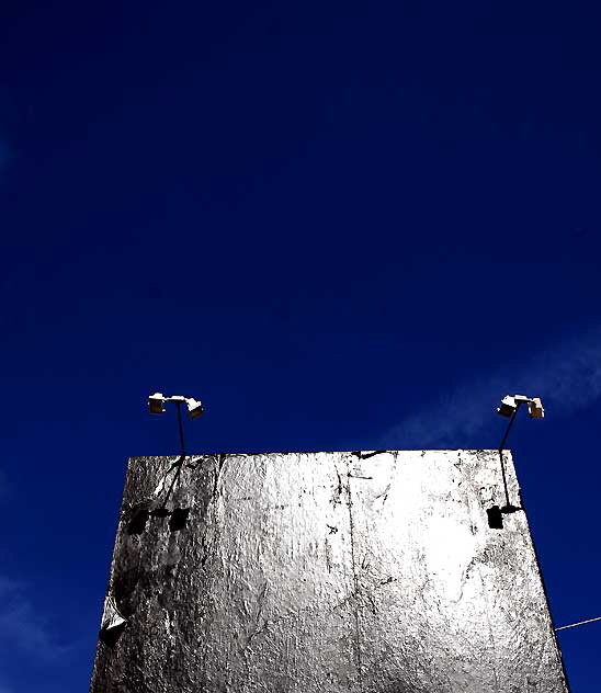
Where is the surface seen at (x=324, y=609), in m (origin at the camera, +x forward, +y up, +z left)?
(5.41, -2.17, -0.19)

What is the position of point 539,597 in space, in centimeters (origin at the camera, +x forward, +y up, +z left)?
(541, -207, -197)

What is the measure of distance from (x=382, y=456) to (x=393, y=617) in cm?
155

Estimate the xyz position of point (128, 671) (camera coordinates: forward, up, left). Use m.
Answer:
(5.19, -2.58, 1.36)

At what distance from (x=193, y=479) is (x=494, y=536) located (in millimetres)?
2823

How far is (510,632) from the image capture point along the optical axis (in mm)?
5215

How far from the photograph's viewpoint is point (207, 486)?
6.26 metres

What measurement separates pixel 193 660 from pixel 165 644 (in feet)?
0.93

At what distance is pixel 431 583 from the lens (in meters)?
5.52

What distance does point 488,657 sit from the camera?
5.10m

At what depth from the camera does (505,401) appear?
6.30 meters

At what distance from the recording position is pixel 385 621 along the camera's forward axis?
17.5ft

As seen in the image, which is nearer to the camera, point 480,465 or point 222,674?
point 222,674

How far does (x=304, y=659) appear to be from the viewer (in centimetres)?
516

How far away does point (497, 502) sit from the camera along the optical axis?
5984 mm

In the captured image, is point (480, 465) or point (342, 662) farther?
point (480, 465)

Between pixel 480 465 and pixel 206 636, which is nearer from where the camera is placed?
pixel 206 636

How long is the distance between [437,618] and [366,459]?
5.28ft

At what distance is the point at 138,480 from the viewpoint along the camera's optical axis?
20.9 feet

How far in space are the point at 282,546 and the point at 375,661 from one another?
122 cm

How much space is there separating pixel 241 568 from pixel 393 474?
166 centimetres
